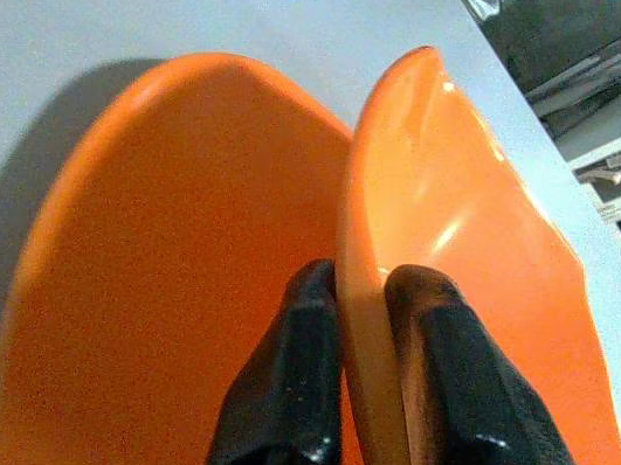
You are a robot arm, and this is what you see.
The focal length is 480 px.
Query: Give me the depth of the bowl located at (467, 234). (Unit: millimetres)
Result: about 200 millimetres
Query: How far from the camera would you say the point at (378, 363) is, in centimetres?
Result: about 7.7 centimetres
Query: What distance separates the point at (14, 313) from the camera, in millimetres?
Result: about 93 millimetres
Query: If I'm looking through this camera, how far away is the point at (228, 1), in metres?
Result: about 0.205 metres
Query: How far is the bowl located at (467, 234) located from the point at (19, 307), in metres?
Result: about 0.163 metres
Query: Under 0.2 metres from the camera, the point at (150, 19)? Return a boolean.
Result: true
